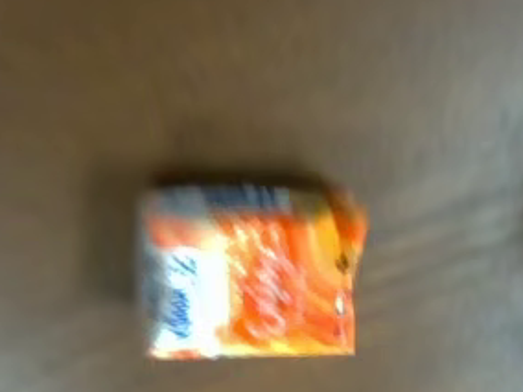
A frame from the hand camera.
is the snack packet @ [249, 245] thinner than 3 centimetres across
no
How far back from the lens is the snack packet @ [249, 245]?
The snack packet @ [249, 245] is at a depth of 18.7 centimetres.
